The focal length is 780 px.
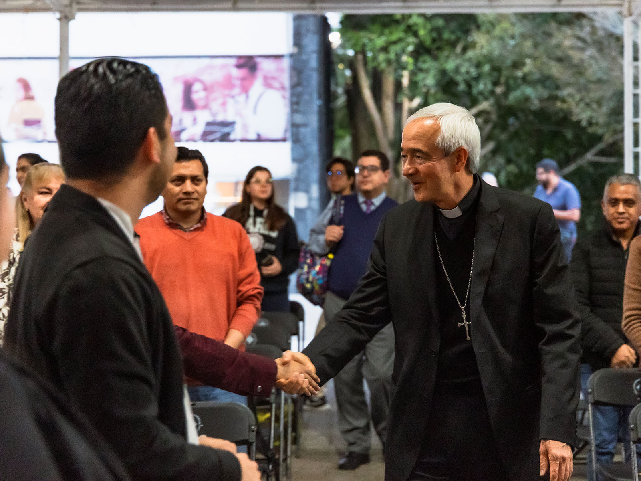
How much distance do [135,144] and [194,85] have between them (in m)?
9.47

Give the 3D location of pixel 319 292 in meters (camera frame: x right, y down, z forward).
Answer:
(-0.01, 0.43, 6.54)

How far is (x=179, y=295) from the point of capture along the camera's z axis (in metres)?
4.00

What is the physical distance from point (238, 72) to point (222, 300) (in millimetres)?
7282

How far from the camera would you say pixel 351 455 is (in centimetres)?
630

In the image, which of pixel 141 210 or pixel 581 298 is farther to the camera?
pixel 581 298

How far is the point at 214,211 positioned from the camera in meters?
11.1

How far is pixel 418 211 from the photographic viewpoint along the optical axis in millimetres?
3194

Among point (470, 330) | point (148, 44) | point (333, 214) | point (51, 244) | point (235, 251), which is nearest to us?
point (51, 244)

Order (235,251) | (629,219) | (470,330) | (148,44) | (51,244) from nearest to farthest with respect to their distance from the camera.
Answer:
1. (51,244)
2. (470,330)
3. (235,251)
4. (629,219)
5. (148,44)

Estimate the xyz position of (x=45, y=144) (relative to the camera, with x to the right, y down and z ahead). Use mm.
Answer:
(-3605, -1256, 10328)

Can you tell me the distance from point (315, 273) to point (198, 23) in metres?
5.82

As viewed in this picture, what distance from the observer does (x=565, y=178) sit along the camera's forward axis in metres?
19.4

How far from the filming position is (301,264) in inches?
263

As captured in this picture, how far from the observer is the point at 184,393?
5.36ft

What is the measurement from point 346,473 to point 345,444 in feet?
2.60

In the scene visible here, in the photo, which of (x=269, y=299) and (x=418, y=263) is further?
(x=269, y=299)

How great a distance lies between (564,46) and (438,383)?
1456 cm

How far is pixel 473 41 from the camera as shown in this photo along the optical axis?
19.1 m

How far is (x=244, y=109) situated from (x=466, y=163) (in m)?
8.09

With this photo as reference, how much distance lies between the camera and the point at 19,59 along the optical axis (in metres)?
10.3

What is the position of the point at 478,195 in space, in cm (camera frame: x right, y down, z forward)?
(62, -18, 307)

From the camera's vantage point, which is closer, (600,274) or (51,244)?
(51,244)
